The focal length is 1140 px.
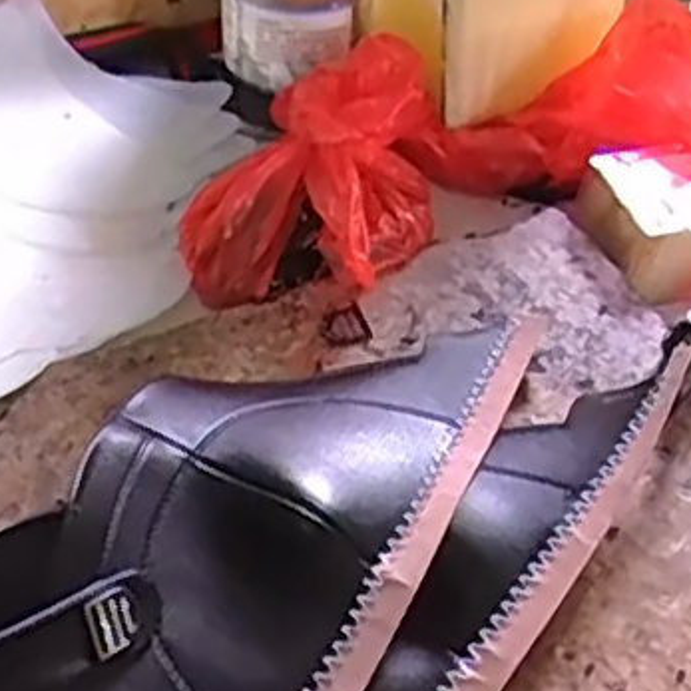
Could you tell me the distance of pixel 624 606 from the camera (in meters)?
0.423

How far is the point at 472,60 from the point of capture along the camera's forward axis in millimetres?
609

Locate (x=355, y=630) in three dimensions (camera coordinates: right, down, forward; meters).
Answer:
(0.003, 0.096, 0.389)

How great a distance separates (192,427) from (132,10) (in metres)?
0.347

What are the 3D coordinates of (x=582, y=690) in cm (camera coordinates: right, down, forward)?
(8.2, 11.9, 40.0)

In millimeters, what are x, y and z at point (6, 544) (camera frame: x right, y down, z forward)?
(-101, 59, 344)

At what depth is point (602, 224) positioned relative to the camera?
1.865ft

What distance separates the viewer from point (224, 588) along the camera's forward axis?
0.389 metres

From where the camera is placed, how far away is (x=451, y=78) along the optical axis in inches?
24.04

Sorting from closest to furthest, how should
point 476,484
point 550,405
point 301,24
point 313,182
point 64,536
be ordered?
point 64,536 < point 476,484 < point 550,405 < point 313,182 < point 301,24

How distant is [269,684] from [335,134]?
27.7 centimetres

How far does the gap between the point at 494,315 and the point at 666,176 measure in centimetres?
13.1

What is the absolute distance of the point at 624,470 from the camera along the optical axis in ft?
1.395

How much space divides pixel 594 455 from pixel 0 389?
0.239 metres

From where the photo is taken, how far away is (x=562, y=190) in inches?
23.67

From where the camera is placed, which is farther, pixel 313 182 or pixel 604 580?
pixel 313 182

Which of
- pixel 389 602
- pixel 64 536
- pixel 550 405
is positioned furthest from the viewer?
pixel 550 405

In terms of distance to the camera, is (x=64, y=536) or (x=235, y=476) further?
(x=235, y=476)

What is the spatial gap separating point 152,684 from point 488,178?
343 millimetres

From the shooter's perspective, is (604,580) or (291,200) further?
(291,200)

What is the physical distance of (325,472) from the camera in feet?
1.368

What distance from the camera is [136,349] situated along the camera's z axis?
495 millimetres

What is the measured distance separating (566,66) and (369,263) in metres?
0.209
